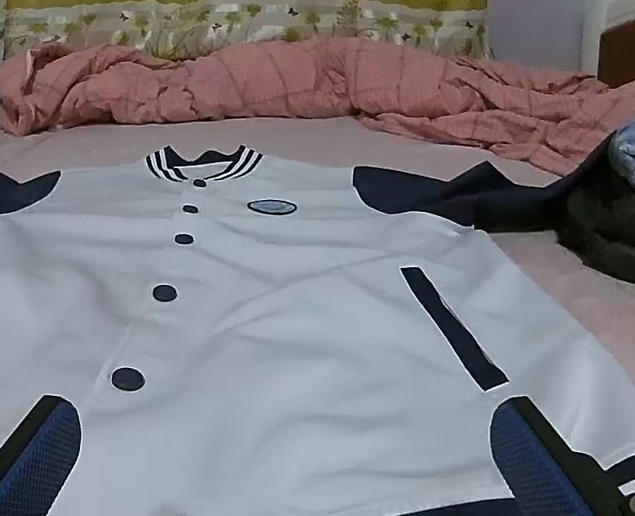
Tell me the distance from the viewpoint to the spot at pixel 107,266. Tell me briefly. 39.5 centimeters from the camera.
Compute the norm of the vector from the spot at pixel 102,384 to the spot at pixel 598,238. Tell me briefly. Estimated: 44.5 centimeters.
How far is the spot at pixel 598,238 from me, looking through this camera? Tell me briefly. 43.0 centimeters.
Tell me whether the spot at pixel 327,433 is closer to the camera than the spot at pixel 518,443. Nope
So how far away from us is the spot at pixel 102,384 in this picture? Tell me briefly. That's 24.4 centimeters.
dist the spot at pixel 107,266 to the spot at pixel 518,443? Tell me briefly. The distance is about 37.5 centimeters.
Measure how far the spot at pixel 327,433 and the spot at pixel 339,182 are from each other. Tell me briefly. About 49.8 centimeters apart.
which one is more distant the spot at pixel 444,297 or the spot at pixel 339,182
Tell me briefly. The spot at pixel 339,182 is the farther one.
